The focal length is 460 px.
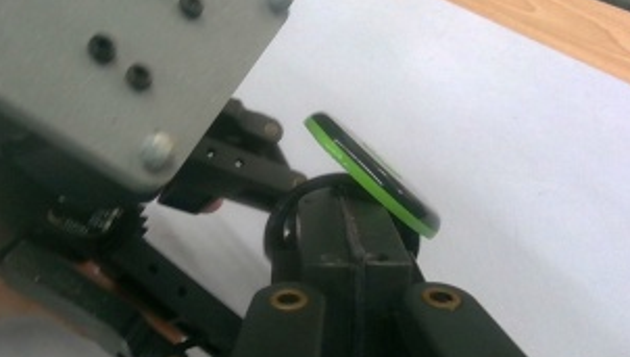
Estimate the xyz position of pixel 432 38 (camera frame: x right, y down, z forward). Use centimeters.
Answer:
(8.2, -9.8, 32.7)

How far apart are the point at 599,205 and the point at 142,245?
22.7 centimetres

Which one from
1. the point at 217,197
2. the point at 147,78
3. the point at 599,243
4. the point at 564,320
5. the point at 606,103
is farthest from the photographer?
the point at 606,103

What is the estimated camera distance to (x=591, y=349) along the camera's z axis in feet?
0.629

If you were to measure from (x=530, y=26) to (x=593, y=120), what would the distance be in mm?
121

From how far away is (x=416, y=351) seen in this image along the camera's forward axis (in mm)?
79

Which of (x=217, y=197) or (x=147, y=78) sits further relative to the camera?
(x=217, y=197)

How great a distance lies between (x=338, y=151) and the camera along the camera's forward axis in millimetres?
122

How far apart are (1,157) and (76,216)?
17 millimetres

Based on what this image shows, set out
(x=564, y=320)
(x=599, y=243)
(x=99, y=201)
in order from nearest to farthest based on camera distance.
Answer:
1. (x=99, y=201)
2. (x=564, y=320)
3. (x=599, y=243)

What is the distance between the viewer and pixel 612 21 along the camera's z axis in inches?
13.77

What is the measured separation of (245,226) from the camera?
24.6 cm

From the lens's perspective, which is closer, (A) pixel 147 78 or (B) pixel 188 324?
(A) pixel 147 78

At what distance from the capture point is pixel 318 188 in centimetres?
13.1

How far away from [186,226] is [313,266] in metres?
0.171

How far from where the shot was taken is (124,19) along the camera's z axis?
6.3 cm

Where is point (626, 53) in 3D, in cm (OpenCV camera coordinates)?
(21.7, -8.7, 32.8)

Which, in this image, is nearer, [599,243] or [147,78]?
[147,78]

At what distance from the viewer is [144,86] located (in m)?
0.061

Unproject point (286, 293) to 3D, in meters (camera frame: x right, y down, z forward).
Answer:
(-0.006, 0.022, 0.087)

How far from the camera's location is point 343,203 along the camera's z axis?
0.404 feet

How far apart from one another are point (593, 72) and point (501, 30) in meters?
0.066

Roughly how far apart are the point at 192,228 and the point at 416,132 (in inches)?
5.59
